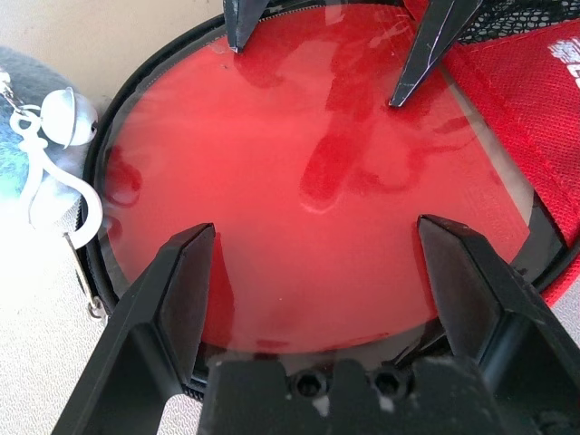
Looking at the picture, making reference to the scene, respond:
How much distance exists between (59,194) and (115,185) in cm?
2.1

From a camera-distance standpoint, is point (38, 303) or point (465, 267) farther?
point (38, 303)

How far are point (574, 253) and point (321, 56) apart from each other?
13.0 centimetres

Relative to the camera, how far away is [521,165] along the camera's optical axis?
135mm

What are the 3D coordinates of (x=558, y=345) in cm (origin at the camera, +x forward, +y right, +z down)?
(6.7, 5.1, 2.4)

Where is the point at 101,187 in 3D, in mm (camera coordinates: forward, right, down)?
(154, -82, -14)

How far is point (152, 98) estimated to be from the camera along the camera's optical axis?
166 millimetres

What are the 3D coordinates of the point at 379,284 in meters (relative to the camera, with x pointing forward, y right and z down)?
(0.126, 0.032, 0.023)

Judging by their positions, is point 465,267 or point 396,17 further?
point 396,17

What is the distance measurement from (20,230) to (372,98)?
16.9cm

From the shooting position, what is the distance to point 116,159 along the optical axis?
0.516 ft

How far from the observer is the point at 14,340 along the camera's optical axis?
143 millimetres

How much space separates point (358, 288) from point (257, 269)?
0.037 meters

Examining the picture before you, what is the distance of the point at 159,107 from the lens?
0.539ft

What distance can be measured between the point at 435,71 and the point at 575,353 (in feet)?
0.422

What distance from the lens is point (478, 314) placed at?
0.084 meters

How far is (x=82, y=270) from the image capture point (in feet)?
0.454

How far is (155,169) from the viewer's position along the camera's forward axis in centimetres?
15.5

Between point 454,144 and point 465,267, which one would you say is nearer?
point 465,267

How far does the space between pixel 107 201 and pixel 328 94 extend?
0.108 m

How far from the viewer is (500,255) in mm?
126
